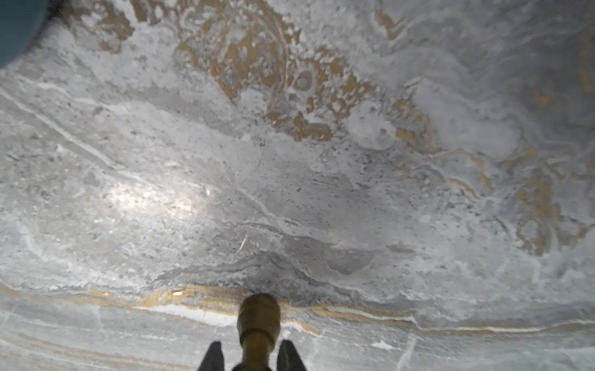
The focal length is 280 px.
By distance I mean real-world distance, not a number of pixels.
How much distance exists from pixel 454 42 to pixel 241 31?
63mm

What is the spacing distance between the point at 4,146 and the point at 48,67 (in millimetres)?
32

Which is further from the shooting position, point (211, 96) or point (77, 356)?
point (77, 356)

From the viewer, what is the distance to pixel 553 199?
0.11 metres

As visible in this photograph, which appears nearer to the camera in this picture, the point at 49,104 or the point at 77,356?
the point at 49,104

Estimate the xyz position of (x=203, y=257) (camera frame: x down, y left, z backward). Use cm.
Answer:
(2.6, 3.7, -10.4)

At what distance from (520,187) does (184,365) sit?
149 millimetres

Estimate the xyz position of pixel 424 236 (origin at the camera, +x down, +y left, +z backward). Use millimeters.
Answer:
(18, -46, -112)

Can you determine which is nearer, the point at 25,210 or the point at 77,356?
the point at 25,210

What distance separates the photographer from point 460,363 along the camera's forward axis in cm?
13.2

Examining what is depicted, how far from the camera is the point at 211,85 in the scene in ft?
0.28

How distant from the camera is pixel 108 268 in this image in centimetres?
10.1

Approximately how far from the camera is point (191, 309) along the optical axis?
4.35 inches

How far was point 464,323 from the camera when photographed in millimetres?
126

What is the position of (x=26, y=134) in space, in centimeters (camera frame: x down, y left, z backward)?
(-1.7, 9.3, -8.3)

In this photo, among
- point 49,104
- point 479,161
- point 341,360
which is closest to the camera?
point 49,104

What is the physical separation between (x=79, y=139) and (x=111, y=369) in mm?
100

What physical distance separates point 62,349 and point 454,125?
18.0cm

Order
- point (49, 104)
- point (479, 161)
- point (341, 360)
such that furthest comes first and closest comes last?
point (341, 360) > point (479, 161) > point (49, 104)

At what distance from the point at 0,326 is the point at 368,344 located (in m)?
0.16

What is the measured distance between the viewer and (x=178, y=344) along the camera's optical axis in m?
0.12

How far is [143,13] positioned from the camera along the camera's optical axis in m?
0.08

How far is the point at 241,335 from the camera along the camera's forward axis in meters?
0.10
